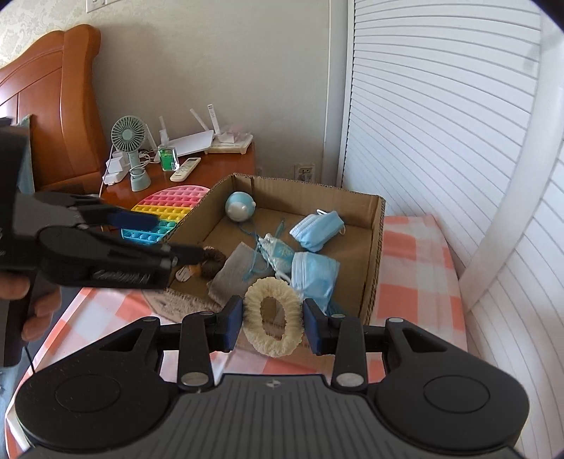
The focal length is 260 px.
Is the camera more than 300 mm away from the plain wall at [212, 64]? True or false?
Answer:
True.
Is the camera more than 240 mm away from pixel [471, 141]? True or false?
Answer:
True.
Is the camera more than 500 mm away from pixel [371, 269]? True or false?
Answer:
False.
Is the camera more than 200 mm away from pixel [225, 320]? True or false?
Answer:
False.
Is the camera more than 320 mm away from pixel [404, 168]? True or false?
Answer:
True.
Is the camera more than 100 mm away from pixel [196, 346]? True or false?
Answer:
False.
